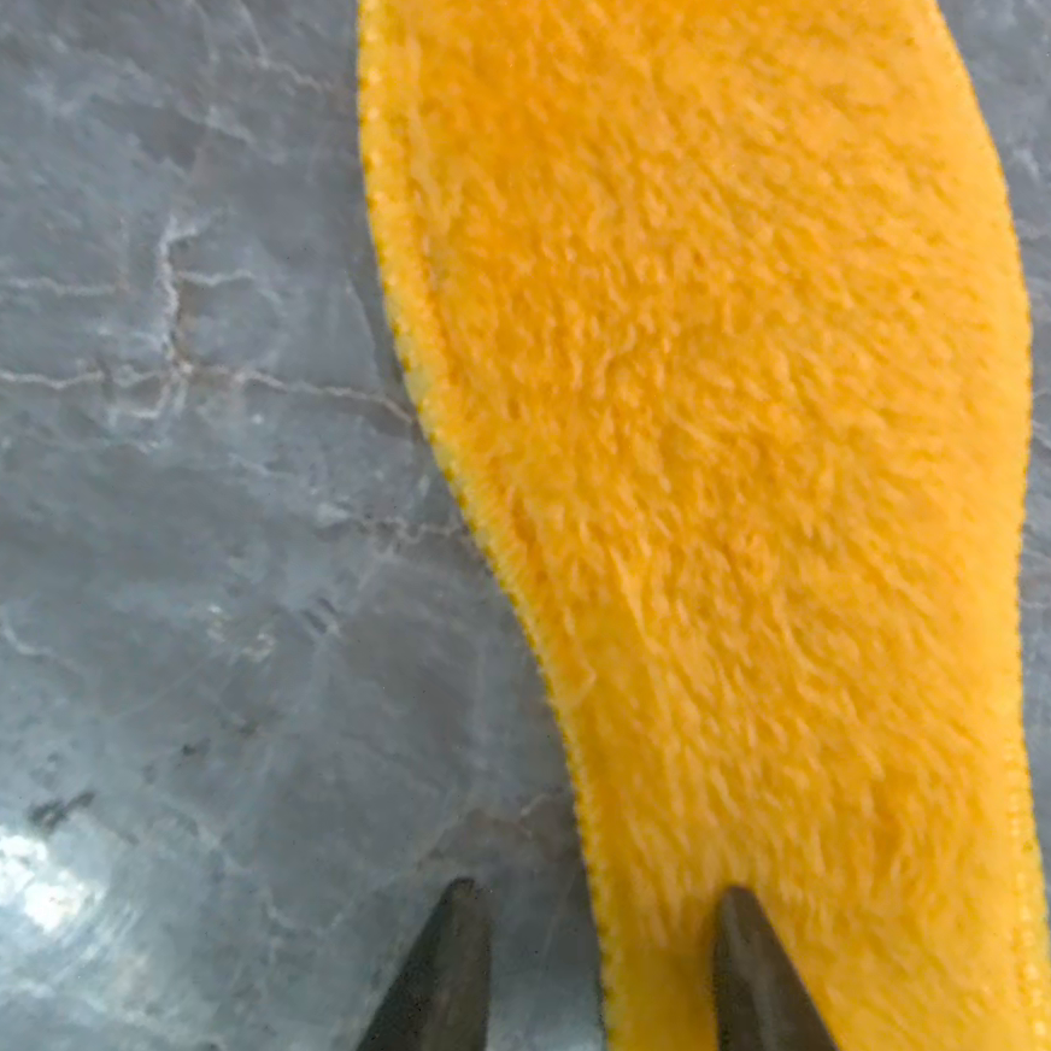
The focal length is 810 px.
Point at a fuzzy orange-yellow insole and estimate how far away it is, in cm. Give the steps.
Position in the image: (693, 215)
Opposite edges: (469, 515), (1027, 445)
Apparent size = sqrt((1027 - 469)^2 + (515 - 445)^2) = 562 px
Physical size ≈ 7.0 cm
Depth = focal length * physical size / apparent size = 810 * 7.0 / 562 = 10.1 cm
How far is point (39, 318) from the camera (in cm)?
8.5
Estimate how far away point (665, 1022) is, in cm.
8.3
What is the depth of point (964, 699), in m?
0.096
